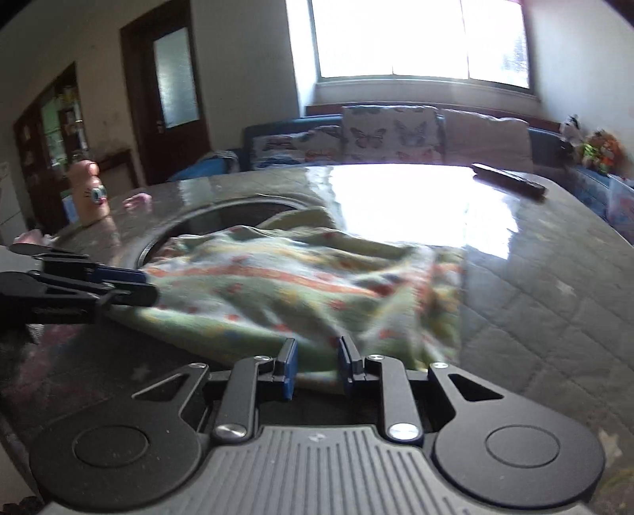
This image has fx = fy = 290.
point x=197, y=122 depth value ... 2230 millimetres
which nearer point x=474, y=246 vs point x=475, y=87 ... point x=474, y=246
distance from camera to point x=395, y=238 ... 300 millimetres
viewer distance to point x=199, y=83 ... 1825 millimetres
